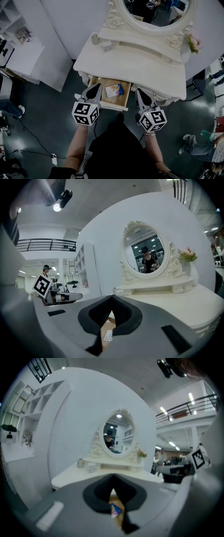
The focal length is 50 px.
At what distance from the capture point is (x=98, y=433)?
597 millimetres

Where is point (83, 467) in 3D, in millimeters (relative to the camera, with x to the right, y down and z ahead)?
(-283, 199, 471)

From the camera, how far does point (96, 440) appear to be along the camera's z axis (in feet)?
1.957

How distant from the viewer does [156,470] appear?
0.493 ft

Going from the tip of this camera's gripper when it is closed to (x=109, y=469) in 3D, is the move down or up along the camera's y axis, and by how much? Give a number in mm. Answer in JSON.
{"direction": "down", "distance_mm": 199}

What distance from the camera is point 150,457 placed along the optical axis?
0.892 meters

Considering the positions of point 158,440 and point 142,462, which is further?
point 158,440

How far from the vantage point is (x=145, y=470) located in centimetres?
86.7

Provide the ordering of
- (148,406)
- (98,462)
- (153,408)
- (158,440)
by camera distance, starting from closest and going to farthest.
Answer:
(98,462), (148,406), (153,408), (158,440)

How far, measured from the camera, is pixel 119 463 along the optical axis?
1.916 ft

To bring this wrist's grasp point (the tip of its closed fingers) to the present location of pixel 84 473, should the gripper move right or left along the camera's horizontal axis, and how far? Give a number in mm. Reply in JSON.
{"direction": "left", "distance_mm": 240}

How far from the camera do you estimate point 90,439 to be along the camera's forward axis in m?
0.614

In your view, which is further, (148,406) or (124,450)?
(148,406)

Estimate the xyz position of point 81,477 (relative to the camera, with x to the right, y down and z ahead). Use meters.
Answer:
(-0.223, 0.217, 0.324)

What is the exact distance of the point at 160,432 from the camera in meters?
2.191

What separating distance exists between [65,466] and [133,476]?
0.840 meters

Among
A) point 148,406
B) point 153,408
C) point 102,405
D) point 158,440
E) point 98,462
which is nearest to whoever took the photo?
point 98,462

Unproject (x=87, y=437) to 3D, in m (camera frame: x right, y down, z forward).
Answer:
(-0.300, -0.125, 0.605)

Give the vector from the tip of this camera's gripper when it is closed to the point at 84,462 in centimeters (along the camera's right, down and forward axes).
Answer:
(-27.1, 8.5, 35.6)

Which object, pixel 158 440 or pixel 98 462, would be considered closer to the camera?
pixel 98 462

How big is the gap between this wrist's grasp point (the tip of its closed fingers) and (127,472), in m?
0.539

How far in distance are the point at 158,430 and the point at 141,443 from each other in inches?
101.27

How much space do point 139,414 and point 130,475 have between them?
0.996 m

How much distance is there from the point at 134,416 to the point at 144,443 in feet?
1.616

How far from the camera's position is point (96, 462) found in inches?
19.39

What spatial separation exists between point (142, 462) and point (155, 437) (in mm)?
682

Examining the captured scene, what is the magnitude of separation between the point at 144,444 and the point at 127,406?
709 mm
